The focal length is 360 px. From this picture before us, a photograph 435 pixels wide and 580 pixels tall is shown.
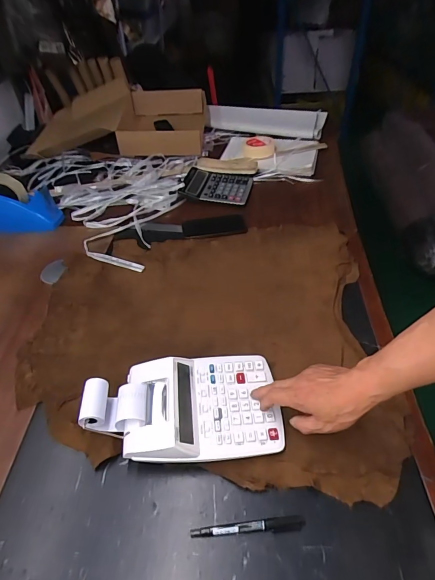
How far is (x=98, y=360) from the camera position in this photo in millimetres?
634

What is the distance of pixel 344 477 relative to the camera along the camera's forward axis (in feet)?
1.58

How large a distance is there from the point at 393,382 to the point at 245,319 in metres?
0.33

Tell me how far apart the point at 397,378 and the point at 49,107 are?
1.88m

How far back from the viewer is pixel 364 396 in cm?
42.9

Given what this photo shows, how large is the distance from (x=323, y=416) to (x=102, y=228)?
74.8 centimetres

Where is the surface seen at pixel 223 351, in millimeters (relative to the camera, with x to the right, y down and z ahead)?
(11, 110, 647)

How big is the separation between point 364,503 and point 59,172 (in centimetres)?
123.3

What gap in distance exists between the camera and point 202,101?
1432mm

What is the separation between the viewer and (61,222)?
1019 millimetres

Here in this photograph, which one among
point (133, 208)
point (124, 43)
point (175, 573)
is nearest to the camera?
point (175, 573)

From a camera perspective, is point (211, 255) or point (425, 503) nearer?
point (425, 503)

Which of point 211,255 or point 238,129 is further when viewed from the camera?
point 238,129

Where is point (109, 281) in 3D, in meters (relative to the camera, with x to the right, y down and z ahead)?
(-0.237, -0.018, 0.797)

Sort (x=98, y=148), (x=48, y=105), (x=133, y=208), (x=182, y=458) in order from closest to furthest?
(x=182, y=458) < (x=133, y=208) < (x=98, y=148) < (x=48, y=105)

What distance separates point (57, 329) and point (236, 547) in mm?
487

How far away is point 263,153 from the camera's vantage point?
120.5 centimetres

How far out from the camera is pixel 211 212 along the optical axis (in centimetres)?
102.8

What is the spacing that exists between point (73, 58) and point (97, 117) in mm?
277

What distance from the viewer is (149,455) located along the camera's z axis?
0.48 metres

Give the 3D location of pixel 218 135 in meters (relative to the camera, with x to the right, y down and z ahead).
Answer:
(0.003, -0.578, 1.364)

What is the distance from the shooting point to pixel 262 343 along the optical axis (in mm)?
648

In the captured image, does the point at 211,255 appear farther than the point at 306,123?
No
